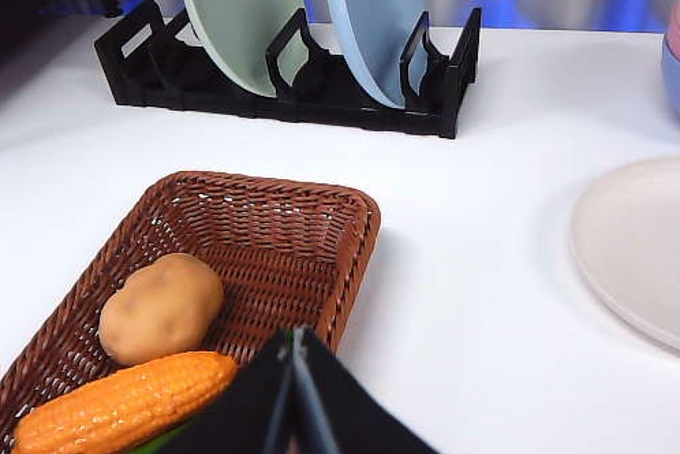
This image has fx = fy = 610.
1. Estimate how far from the lens the potato is.
391 millimetres
2. Estimate how far from the lens the basket is.
469 millimetres
3. From this photo, how wide is the potato?
84 millimetres
